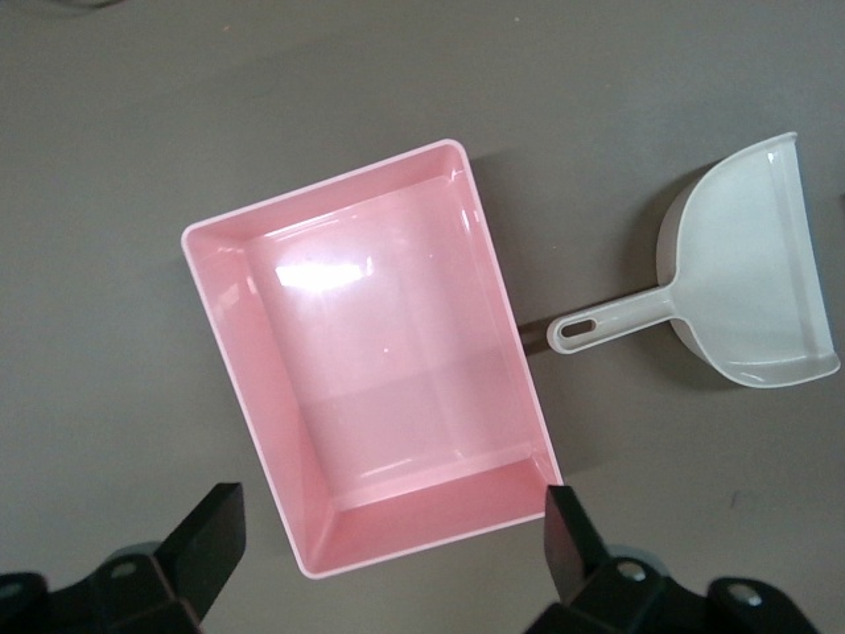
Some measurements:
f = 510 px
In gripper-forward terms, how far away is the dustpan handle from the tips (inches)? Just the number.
11.8
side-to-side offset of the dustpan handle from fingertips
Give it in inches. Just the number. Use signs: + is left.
-6.2
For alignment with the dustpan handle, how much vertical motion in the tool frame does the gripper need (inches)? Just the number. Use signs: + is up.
1.3
